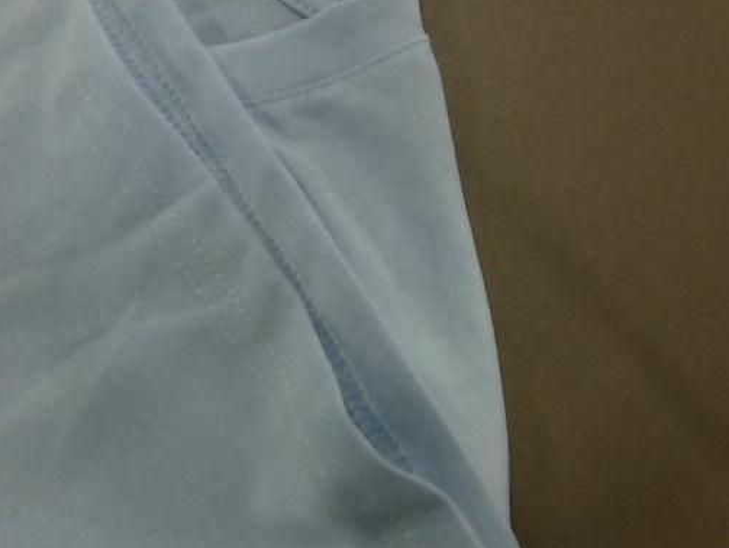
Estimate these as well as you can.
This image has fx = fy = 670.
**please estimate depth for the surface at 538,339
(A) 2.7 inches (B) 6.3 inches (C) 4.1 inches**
(B)

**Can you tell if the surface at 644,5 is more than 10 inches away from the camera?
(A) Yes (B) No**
(B)

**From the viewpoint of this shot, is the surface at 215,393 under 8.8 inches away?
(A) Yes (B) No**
(A)

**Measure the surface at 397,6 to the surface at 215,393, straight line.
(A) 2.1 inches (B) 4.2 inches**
(B)

